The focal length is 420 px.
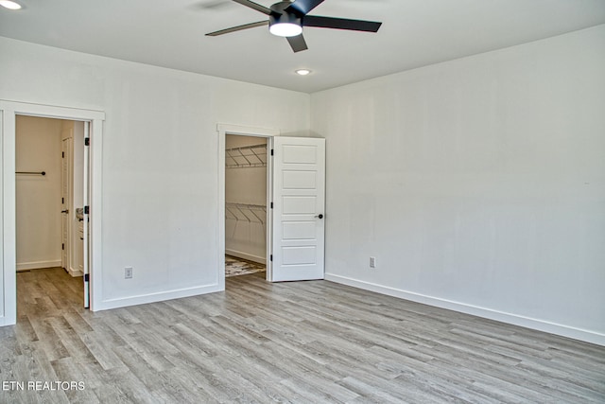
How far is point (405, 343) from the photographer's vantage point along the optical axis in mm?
3605

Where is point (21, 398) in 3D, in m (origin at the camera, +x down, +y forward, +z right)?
(1.23, 2.63, -1.76)

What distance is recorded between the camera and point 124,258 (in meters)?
4.69

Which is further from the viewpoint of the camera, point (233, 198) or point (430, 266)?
point (233, 198)

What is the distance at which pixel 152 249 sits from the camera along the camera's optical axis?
192 inches

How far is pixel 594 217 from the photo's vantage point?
3.63m

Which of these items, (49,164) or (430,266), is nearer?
(430,266)

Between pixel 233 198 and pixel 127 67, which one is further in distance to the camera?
pixel 233 198

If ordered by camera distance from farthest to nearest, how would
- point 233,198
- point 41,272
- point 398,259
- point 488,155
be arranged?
point 233,198 > point 41,272 > point 398,259 > point 488,155

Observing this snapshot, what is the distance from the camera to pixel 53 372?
9.87 ft

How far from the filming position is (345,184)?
5809 millimetres

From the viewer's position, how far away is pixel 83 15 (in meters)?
3.42

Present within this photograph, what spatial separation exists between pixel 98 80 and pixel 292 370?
3.59 m

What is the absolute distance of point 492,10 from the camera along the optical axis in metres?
3.25

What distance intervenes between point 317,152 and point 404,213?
64.3 inches

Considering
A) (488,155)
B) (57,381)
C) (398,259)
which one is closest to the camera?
(57,381)

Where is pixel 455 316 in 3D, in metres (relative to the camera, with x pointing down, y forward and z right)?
(1.19, 4.39, 1.59)

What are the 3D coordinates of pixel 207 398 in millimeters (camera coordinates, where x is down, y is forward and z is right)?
(1244, 2660, -601)

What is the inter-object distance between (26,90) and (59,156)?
2.99m

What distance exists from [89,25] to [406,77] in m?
3.37

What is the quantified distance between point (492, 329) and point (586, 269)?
3.20ft

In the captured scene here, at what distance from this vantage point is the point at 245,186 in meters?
7.63

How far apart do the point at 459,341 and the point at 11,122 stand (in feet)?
15.1
